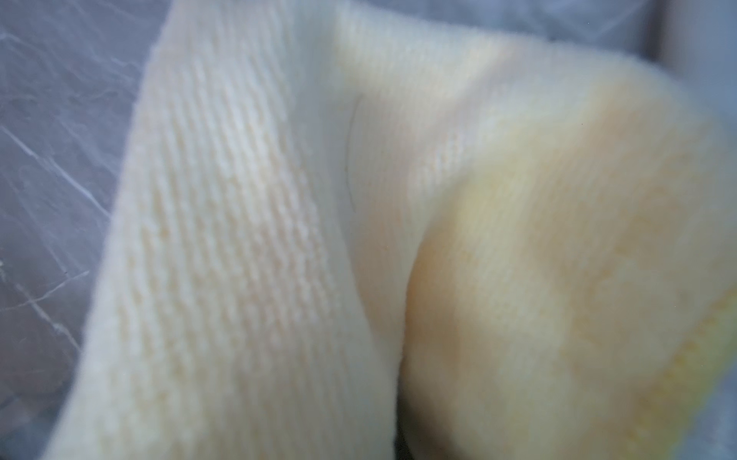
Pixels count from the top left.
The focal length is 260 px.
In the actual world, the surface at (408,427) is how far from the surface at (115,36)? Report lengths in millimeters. 189
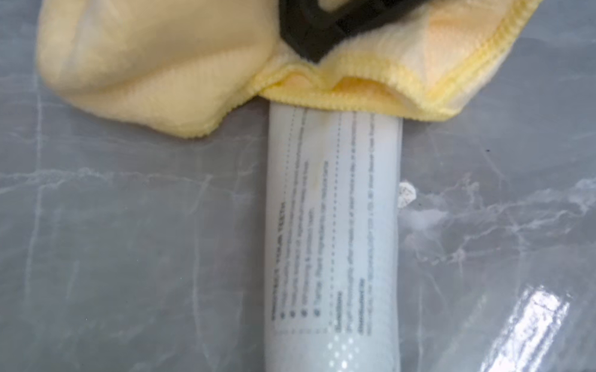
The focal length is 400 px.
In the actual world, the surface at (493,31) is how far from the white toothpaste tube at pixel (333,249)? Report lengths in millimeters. 62
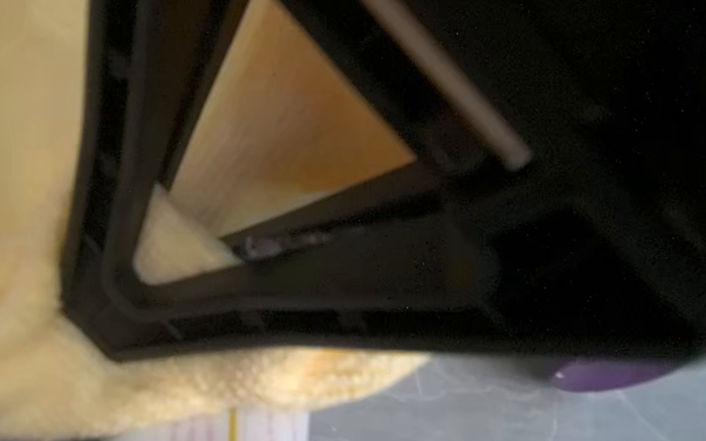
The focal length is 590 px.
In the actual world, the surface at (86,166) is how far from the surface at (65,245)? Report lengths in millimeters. 19
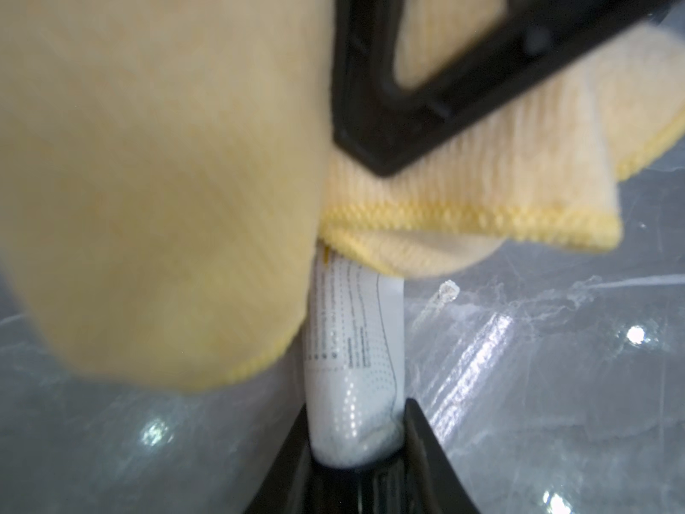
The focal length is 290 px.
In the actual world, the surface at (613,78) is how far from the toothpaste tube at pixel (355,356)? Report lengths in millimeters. 80
